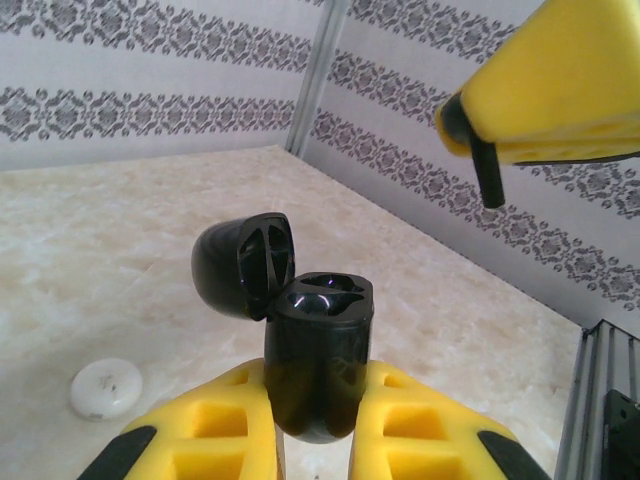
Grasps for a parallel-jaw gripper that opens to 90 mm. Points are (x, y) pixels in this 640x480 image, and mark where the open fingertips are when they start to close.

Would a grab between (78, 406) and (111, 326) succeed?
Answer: No

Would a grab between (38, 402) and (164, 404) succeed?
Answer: Yes

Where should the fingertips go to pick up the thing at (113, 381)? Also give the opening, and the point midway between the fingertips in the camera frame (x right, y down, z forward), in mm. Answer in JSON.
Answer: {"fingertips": [[53, 399], [155, 388]], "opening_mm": 71, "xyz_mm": [-160, 117, 303]}

